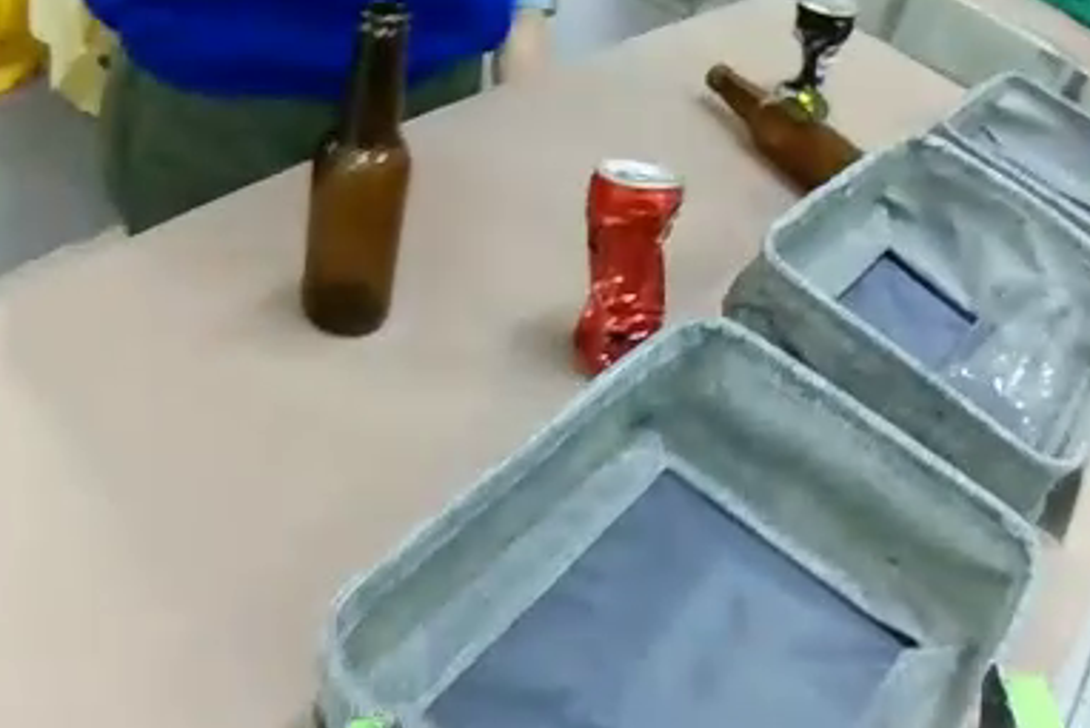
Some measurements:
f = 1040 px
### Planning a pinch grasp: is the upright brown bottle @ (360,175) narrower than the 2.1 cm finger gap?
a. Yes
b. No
b

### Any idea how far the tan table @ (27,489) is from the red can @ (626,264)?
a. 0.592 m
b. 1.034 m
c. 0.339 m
c

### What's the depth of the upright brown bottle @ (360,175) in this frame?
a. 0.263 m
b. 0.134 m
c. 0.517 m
c

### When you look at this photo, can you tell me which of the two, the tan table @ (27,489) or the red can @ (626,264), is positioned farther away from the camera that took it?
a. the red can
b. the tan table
a

